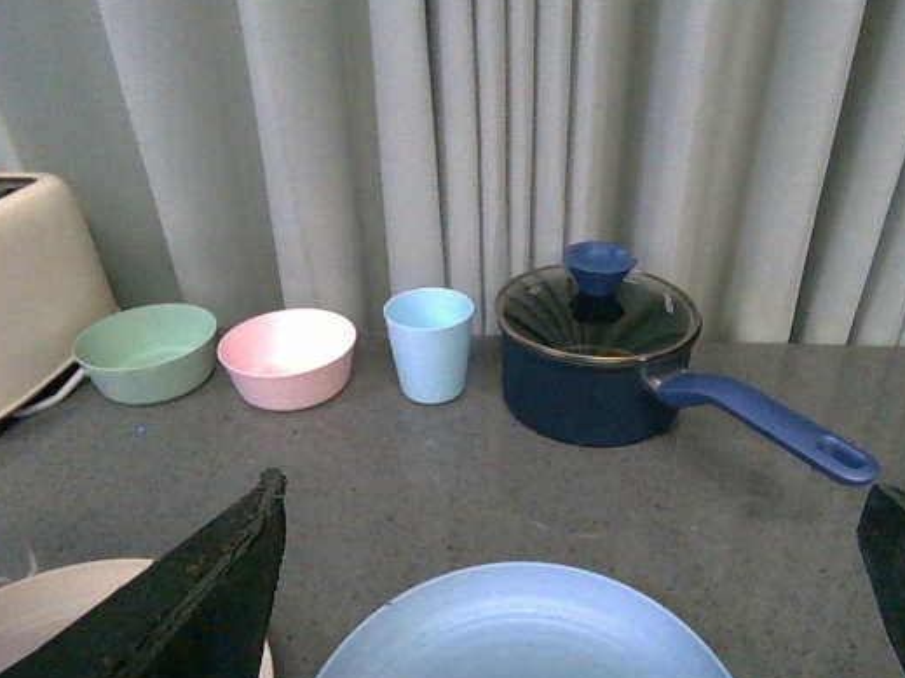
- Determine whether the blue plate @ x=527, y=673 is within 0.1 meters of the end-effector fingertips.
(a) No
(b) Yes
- (a)
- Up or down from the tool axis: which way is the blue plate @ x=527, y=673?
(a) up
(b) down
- (b)
